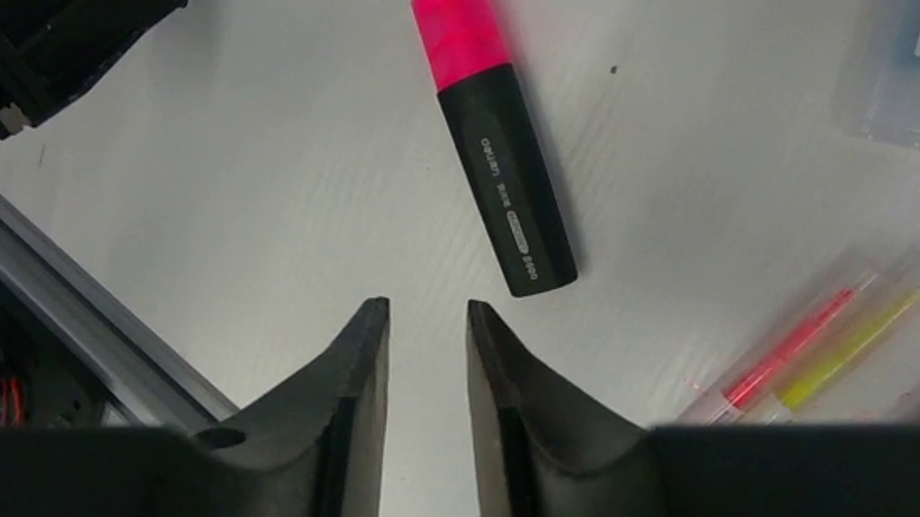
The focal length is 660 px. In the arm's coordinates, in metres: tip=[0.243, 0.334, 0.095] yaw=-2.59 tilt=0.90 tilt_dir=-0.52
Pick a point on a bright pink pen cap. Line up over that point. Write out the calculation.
Bright pink pen cap: at (452, 10)
Where the gripper would land: (542, 266)
Offset right in the image ≈ -0.028 m
Offset up in the image ≈ 0.081 m
Image right, in the arm's axes = (cos(yaw), sin(yaw)) = (cos(-2.59), sin(-2.59)) = (-0.852, -0.524)
Image up, in the arm's axes = (-sin(yaw), cos(yaw)) = (0.524, -0.852)
Move = offset right × image right + offset up × image up = -0.028 × (-0.852, -0.524) + 0.081 × (0.524, -0.852) = (0.066, -0.054) m
Target = tip + move = (0.243, 0.334) + (0.066, -0.054) = (0.309, 0.280) m
Distance to move = √(0.066² + (-0.054)²) = 0.085 m
Lined up before the move (within 0.02 m)? 0.085 ≥ 0.02, so no
